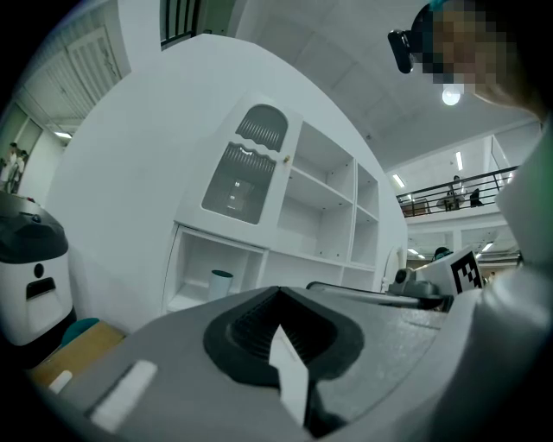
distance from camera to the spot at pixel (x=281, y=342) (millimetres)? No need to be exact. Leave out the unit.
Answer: 568
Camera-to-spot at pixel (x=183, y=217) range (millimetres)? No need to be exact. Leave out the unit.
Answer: 309
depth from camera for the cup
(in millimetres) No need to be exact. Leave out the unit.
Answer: 371
